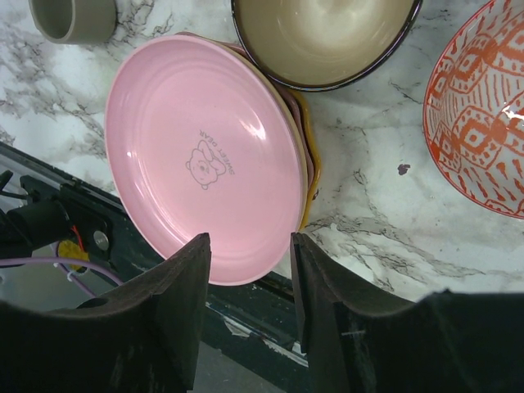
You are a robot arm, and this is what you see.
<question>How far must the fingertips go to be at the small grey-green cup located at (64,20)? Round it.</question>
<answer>32 cm.</answer>
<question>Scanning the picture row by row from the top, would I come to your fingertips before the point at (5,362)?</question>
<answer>Yes.</answer>
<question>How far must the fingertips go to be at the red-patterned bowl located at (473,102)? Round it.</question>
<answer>16 cm.</answer>
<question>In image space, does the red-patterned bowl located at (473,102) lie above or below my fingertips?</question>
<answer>Above.</answer>
